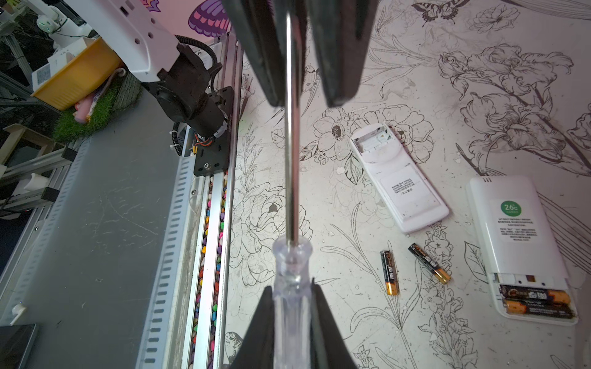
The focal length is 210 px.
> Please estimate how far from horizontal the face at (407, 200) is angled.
3 deg
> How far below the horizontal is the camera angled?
61 deg
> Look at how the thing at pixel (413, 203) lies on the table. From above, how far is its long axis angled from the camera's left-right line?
71 deg
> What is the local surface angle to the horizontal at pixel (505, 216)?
2 deg
